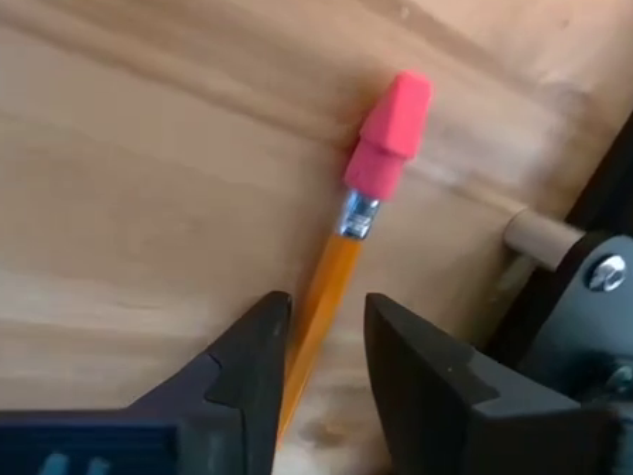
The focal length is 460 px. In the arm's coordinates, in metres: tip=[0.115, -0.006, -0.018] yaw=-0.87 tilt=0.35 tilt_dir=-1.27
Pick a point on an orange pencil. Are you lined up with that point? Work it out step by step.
Orange pencil: at (328, 267)
Spot straight below the gripper: (329, 313)
Offset right in the image ~ -0.003 m
Offset up in the image ~ 0.014 m
Image right, in the arm's axes = (cos(yaw), sin(yaw)) = (cos(-0.87), sin(-0.87)) = (0.645, -0.764)
Image up, in the arm's axes = (-sin(yaw), cos(yaw)) = (0.764, 0.645)
Move = offset right * image right + offset up * image up = -0.003 * (0.645, -0.764) + 0.014 * (0.764, 0.645) = (0.009, 0.011) m
Target = tip + move = (0.115, -0.006) + (0.009, 0.011) = (0.124, 0.005) m
Distance to move = sqrt(0.009**2 + 0.011**2) = 0.014 m
Lined up (within 0.02 m)? 0.014 < 0.02, so yes
